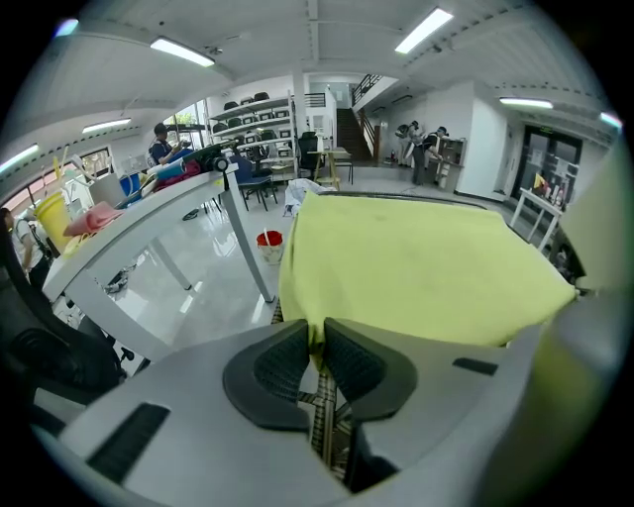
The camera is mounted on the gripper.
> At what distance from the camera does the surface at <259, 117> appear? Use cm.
234.1
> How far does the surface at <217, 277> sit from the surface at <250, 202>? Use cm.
171.0
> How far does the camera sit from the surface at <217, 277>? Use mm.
1062
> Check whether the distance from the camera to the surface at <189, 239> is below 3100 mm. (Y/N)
Y
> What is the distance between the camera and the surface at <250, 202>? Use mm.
2394
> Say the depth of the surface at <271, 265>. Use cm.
112.7
